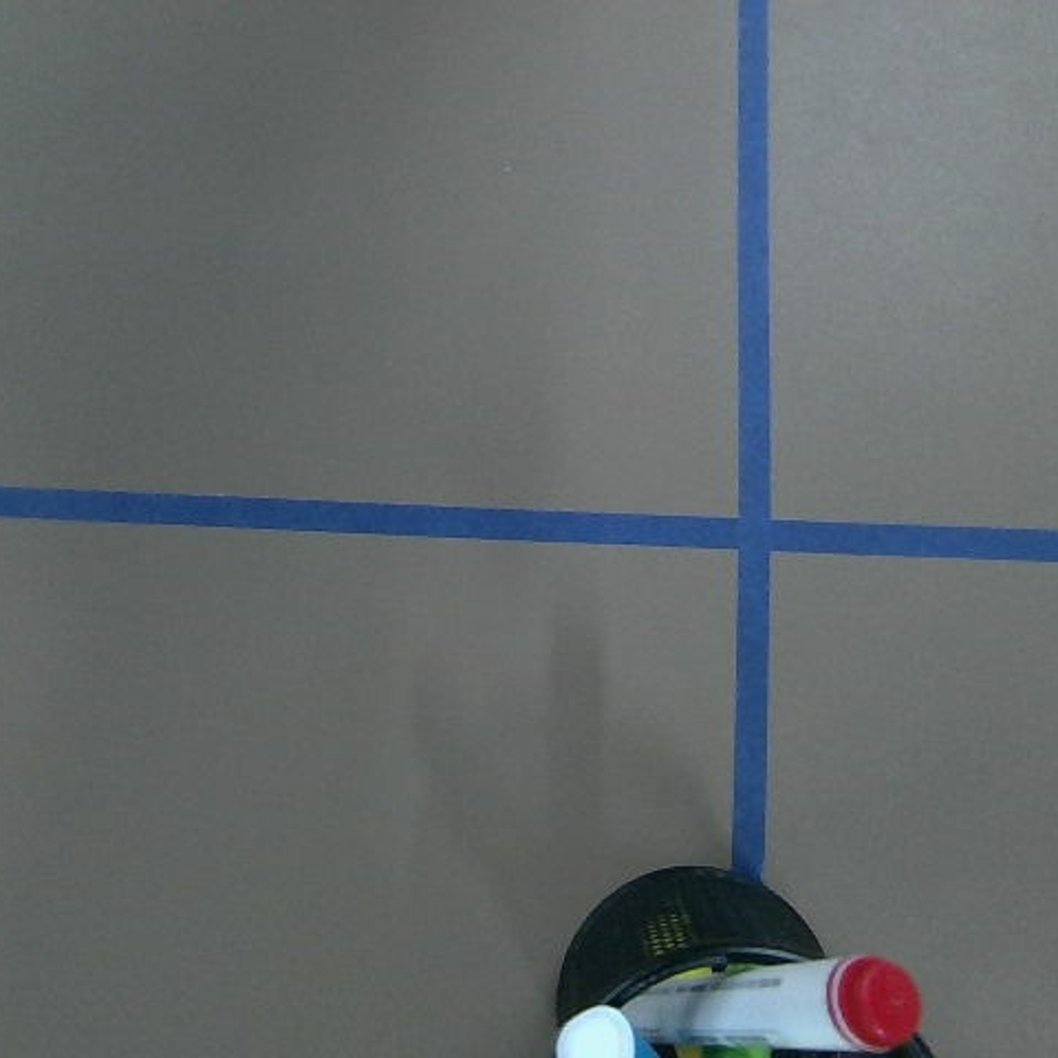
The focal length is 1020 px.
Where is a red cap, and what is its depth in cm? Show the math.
Pixel: (873, 992)
Edges: (832, 1003), (920, 1003)
Size in pixels = 920 - 832 = 88 px
Physical size ≈ 1.5 cm
Distance from the camera = focal length · physical size / size in pixels = 1020 · 1.5 / 88 = 17.4 cm
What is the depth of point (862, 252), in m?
0.331
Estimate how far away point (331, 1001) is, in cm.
30.8
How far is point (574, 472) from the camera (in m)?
0.326
